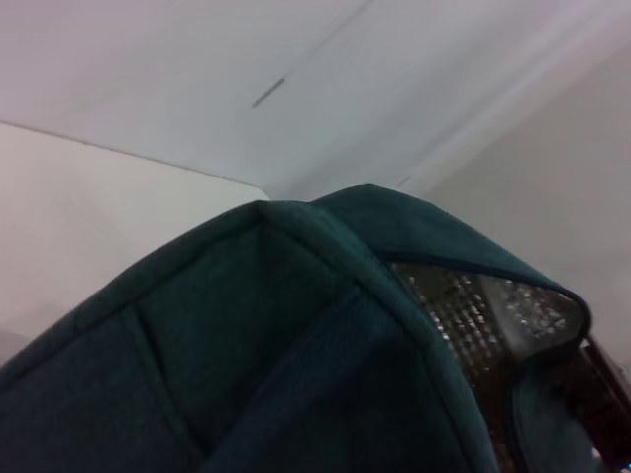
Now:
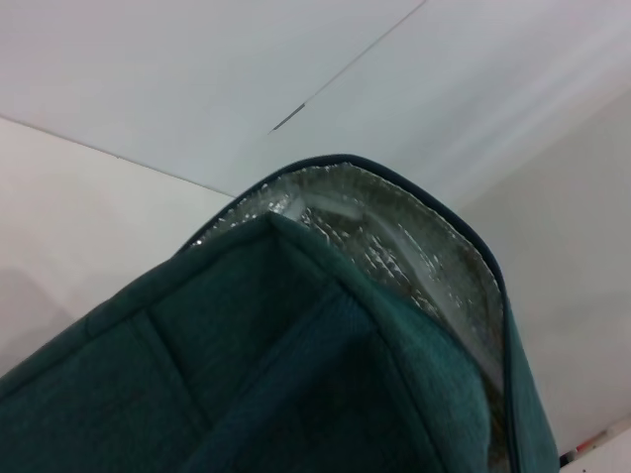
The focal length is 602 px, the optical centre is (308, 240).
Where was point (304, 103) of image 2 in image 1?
[283, 78]
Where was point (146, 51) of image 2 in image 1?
[103, 31]
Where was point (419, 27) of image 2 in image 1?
out of view
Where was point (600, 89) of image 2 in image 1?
[594, 46]
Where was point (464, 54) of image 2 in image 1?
[451, 17]
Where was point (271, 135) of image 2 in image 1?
[249, 111]
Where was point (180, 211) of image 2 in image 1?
[155, 196]
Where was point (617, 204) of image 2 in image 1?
[610, 164]
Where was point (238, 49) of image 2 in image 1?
[206, 24]
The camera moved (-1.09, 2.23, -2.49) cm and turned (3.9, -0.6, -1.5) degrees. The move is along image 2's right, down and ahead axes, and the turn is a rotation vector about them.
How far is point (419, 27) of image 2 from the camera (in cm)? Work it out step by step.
Same point in image 1: out of view, so can't triangulate
Estimated depth ≈ 61.5 cm
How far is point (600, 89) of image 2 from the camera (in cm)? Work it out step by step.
Same point in image 1: (594, 46)
Lens distortion: small
With the camera's turn undone = (594, 46) rotated by (-3.9, 0.6, 1.5) degrees = (601, 97)
Parallax in y = 97 - 89 = 8 px, too small to triangulate
Estimated depth ≈ 128.1 cm
